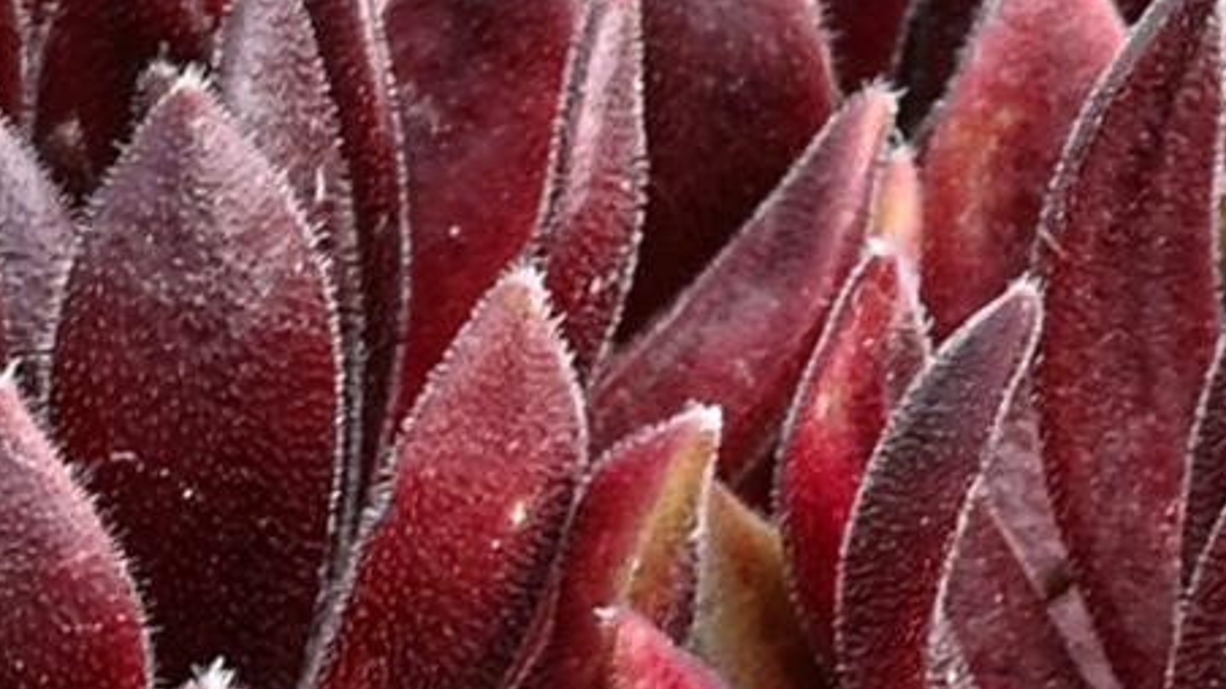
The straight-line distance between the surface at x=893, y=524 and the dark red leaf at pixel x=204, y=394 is 2 cm.
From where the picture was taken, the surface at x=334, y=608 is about 21 cm away.
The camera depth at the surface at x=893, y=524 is 21 cm.
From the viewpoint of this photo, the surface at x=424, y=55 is 22 cm away.
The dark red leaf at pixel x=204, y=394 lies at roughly 21 cm from the camera.
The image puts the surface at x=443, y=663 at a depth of 21 cm.
